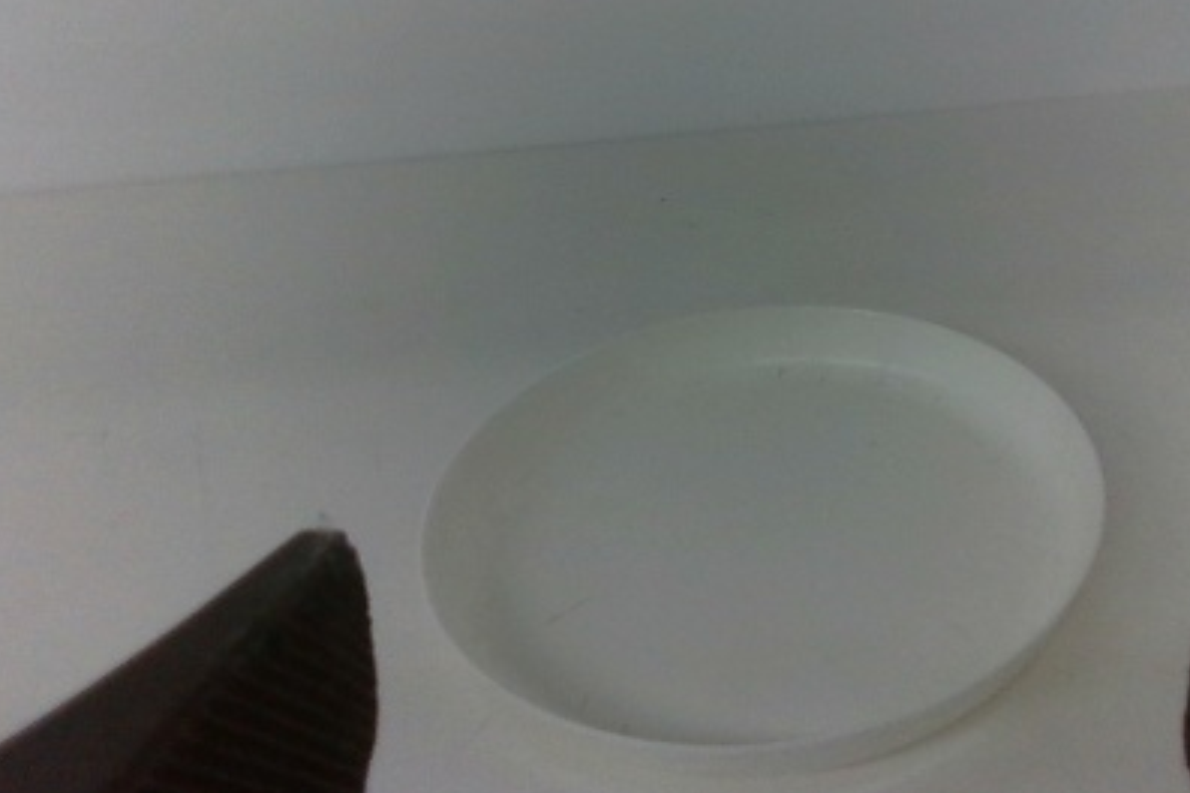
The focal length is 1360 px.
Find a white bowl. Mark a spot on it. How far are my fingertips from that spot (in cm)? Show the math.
Where the fingertips would meet: at (785, 632), depth ≈ 11.9 cm
White bowl: at (764, 521), depth ≈ 38.2 cm
Ahead = object depth - fingertip depth = 38.2 - 11.9 = 26.3 cm
Right of the fingertips ≈ 0.9 cm
Down from the fingertips ≈ 3.9 cm
Distance = √(ahead² + right² + down²) = √(26.3² + 0.9² + 3.9²) = 26.6 cm
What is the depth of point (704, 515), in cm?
38.6
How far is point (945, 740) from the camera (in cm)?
31.1
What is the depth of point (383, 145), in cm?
66.0
